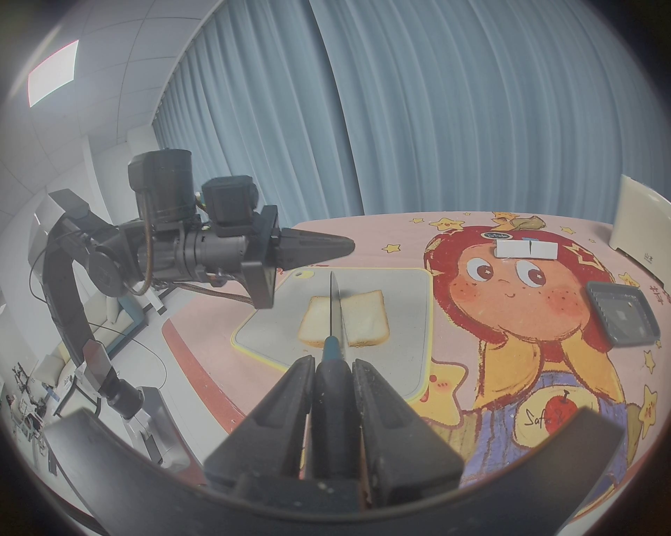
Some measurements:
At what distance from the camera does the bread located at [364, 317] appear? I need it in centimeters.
Somewhere near 20.3 centimeters.
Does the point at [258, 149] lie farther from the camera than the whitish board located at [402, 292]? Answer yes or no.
yes
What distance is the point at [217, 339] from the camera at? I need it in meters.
Roughly 0.240 meters.
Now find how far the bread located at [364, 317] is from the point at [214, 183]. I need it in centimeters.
Around 19.4 centimeters, point to point.
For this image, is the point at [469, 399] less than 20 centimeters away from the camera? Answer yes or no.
yes
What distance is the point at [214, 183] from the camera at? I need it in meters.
Roughly 0.110 meters.
